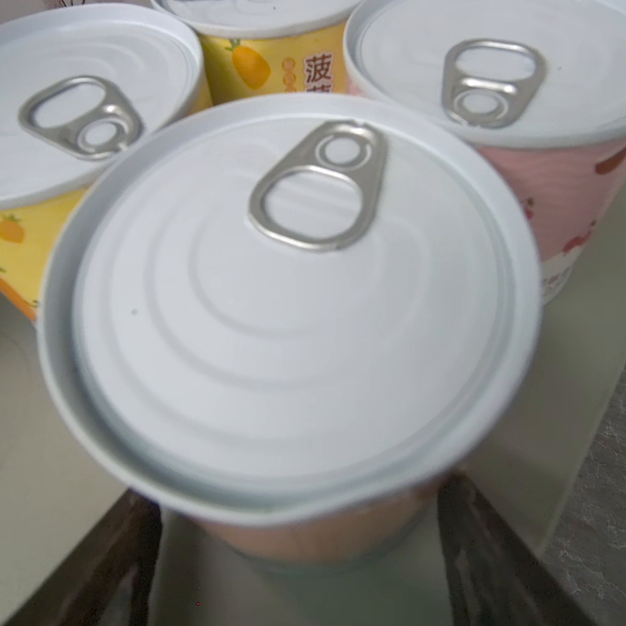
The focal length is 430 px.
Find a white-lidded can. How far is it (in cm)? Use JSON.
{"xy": [288, 329], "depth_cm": 6.5}
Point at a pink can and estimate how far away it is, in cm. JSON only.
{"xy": [548, 63], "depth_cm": 9.6}
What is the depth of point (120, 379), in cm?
6.1
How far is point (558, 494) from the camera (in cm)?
9.9
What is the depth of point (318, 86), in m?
0.13
